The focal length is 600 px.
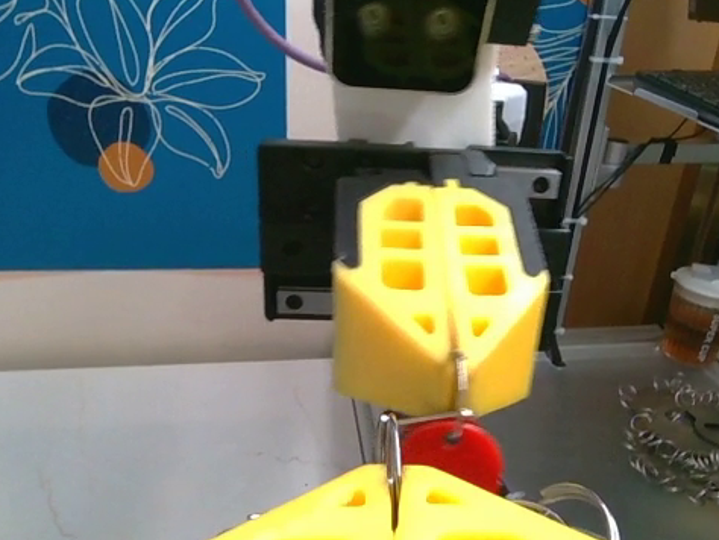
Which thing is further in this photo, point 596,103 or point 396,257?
point 596,103

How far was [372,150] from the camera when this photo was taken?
181 mm

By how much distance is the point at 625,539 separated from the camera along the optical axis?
1.833ft

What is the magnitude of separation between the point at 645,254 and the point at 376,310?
3.595 ft

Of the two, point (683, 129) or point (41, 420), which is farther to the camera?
point (683, 129)

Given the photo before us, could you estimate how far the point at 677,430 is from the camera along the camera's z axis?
0.680 m

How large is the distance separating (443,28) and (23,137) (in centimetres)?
67.5

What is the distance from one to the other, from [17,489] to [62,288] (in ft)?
0.858

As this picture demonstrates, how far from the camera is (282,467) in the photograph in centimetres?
63.6

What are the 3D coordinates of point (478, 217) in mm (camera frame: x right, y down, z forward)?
(32, -14, 160)

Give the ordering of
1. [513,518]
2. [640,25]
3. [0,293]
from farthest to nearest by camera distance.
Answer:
[640,25], [0,293], [513,518]

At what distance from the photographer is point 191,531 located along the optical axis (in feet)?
1.834

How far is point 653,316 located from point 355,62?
113.4cm

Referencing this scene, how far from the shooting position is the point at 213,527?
0.565 m

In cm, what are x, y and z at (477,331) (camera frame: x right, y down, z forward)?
(2.6, 1.4, 13.1)

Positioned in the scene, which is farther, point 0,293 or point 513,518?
point 0,293

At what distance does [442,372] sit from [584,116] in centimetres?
68.4

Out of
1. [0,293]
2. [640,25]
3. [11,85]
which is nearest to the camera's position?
[11,85]

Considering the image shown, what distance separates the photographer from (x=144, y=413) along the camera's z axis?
71.0 centimetres

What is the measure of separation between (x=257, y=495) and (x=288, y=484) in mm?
34

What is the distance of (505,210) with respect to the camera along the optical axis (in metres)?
0.158

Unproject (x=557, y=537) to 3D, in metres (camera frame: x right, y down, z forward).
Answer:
(0.023, 0.031, 0.068)

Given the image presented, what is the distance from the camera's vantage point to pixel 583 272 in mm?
1077
